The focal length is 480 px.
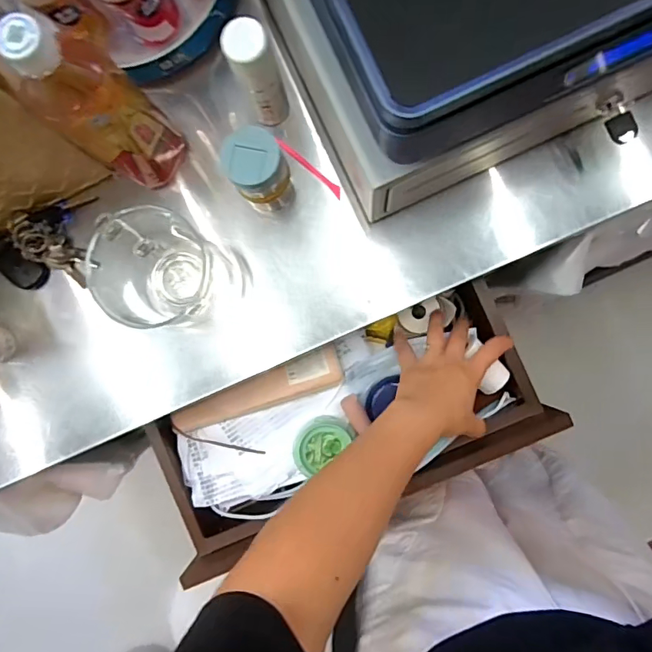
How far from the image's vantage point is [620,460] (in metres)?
1.517

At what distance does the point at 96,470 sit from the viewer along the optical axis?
660 mm

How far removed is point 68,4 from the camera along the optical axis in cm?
39.8

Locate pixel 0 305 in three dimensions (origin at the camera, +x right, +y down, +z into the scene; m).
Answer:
(-0.345, -0.021, 0.510)

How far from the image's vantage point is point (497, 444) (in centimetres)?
50.8

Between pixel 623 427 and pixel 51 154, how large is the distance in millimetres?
1685

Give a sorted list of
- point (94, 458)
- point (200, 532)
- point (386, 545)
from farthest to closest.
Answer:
point (94, 458)
point (200, 532)
point (386, 545)

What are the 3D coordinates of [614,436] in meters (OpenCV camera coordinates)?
(0.939, 0.360, 1.533)

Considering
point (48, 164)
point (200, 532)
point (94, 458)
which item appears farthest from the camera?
point (94, 458)

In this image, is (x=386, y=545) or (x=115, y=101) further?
(x=386, y=545)

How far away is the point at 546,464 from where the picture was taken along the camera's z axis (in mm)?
753

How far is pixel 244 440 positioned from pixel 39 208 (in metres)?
0.322

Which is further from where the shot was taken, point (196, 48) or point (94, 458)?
point (94, 458)

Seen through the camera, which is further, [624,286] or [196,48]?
[624,286]

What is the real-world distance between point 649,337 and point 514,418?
1182mm

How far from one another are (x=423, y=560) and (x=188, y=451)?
290 millimetres

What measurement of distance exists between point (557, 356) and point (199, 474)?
1459 mm

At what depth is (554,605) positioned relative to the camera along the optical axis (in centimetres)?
34.1

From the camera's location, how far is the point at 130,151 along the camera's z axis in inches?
15.71

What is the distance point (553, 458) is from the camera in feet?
2.533

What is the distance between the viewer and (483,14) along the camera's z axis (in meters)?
0.786

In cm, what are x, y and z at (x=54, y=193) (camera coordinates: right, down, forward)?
(-26.2, -12.8, 46.5)

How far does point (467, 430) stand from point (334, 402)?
0.502ft
